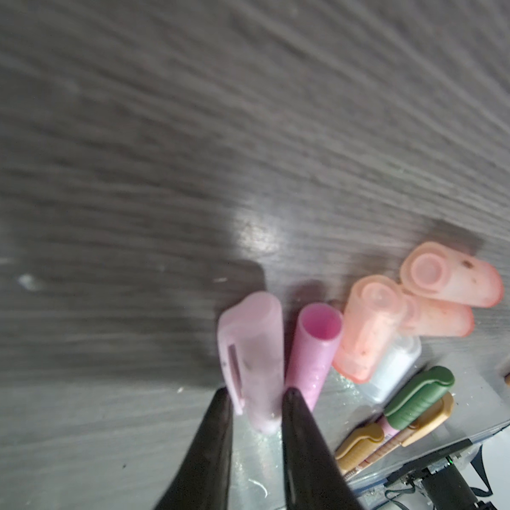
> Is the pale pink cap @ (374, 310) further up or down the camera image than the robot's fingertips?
up
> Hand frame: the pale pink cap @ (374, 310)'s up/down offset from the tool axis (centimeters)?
up: 3.6 cm
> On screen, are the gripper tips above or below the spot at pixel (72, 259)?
below
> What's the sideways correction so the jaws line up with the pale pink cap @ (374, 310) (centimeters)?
right: 3.4 cm
